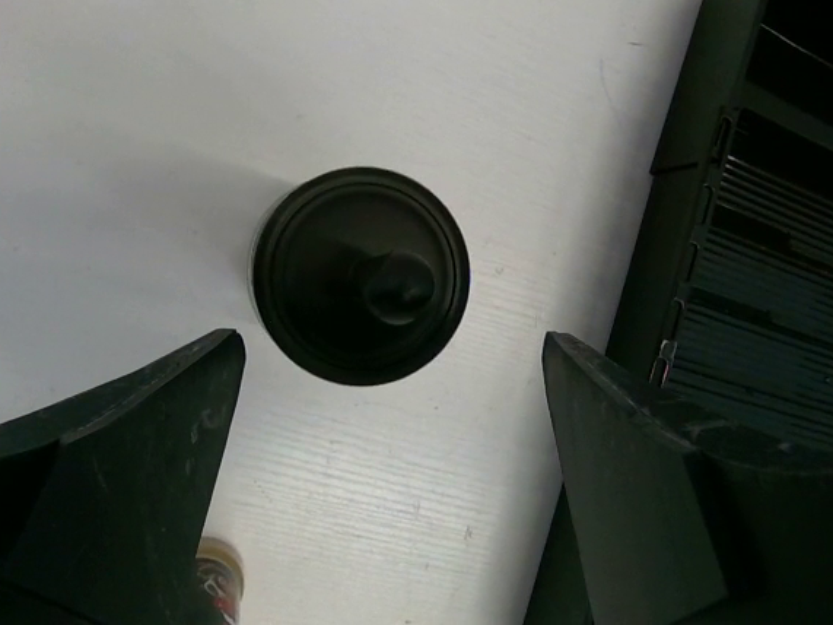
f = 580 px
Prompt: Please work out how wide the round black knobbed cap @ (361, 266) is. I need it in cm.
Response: Around 6 centimeters across.

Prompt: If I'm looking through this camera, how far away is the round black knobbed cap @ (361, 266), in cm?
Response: 14 centimeters or so.

